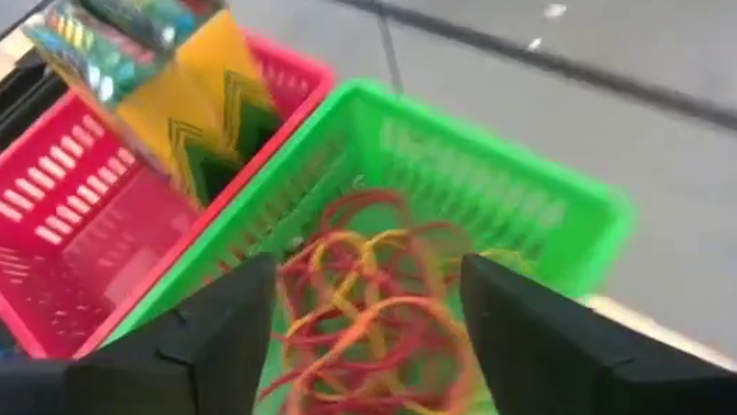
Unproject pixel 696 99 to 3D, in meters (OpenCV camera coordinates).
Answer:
(0.922, -0.306, 1.338)

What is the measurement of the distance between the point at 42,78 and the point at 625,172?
1311 mm

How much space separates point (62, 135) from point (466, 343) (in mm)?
204

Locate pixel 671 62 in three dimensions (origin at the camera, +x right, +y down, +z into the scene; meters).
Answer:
(0.902, -0.434, 1.409)

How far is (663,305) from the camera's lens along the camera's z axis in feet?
3.608

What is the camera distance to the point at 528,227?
175 mm

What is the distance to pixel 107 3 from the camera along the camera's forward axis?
5.69 inches

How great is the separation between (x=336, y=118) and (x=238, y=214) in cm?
5.5

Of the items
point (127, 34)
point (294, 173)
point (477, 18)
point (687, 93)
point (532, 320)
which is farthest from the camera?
point (477, 18)

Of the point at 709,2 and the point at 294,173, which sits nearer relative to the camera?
the point at 294,173

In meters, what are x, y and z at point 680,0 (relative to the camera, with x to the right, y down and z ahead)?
(1.000, -0.667, 1.515)

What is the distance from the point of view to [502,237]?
189 millimetres

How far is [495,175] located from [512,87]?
1389 mm

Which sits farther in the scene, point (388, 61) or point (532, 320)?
point (388, 61)

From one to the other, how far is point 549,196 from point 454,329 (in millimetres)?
57

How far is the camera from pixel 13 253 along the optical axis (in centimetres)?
20.1

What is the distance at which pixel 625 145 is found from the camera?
51.21 inches

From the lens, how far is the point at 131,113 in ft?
0.448

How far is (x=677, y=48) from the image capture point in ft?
4.682

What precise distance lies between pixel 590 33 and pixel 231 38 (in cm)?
162.9

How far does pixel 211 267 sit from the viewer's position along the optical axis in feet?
0.537

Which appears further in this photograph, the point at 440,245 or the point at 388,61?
the point at 388,61

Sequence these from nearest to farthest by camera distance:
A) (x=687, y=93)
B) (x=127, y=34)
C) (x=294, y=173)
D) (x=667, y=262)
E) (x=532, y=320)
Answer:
(x=532, y=320)
(x=127, y=34)
(x=294, y=173)
(x=667, y=262)
(x=687, y=93)
